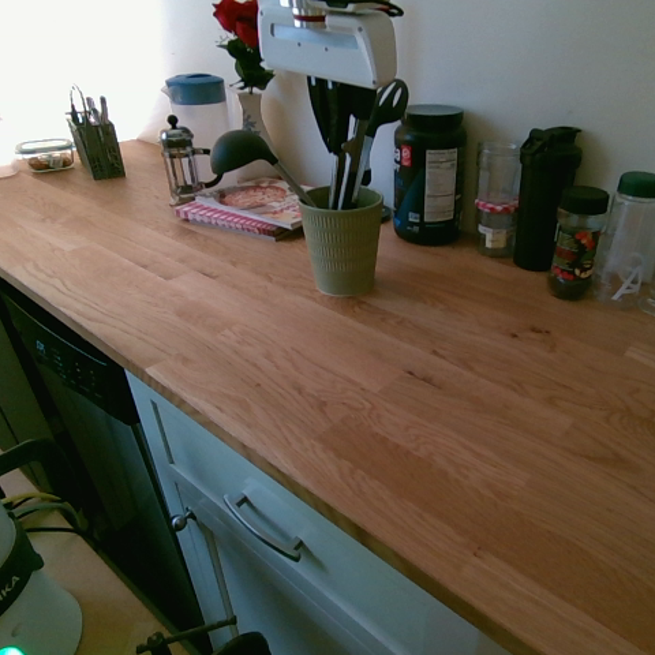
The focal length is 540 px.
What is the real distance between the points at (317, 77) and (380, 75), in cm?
10.8
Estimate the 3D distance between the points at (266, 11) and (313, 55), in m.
0.083
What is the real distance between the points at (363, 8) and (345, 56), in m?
0.059
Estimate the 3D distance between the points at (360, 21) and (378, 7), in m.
0.032
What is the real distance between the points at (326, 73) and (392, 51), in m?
0.089
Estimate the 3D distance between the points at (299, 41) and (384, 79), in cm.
12.6
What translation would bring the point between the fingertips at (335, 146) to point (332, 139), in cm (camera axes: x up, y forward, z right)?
0.2, -2.0, -0.1
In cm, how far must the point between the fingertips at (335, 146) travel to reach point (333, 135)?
2.6
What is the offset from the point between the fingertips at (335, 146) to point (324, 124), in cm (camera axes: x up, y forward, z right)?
2.0, -2.5, -1.2
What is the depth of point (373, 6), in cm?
57.3
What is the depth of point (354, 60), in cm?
61.0
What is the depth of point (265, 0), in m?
0.666
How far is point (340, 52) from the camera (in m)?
0.616
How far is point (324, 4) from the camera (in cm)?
57.5
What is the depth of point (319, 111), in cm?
69.7
